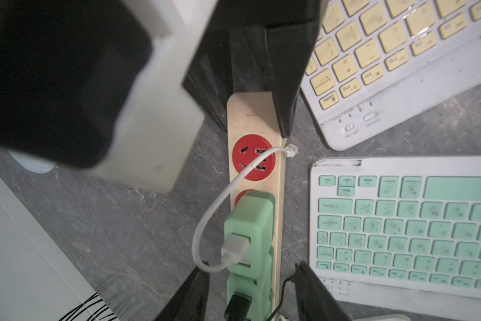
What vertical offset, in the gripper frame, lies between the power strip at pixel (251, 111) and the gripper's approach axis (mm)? up: 59
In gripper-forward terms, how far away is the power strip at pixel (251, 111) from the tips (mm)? 80
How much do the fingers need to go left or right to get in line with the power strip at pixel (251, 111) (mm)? left: 2
